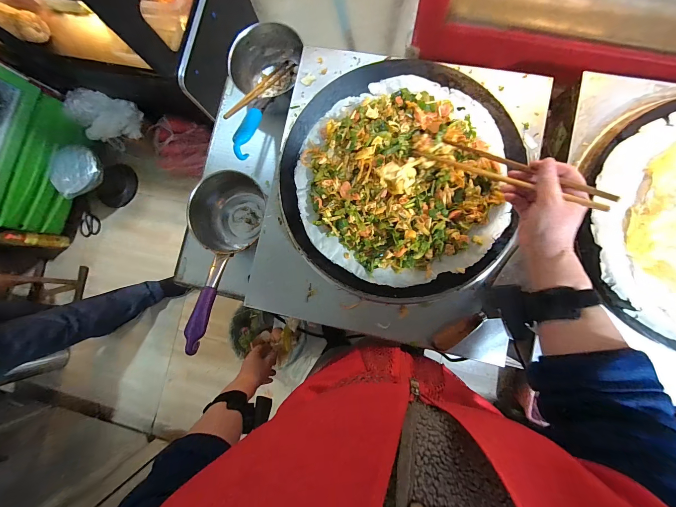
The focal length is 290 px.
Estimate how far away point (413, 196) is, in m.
0.45
